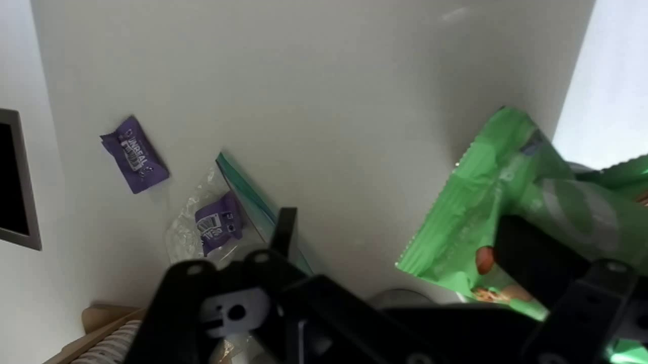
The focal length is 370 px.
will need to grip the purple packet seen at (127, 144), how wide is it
Approx. 4.0 cm.
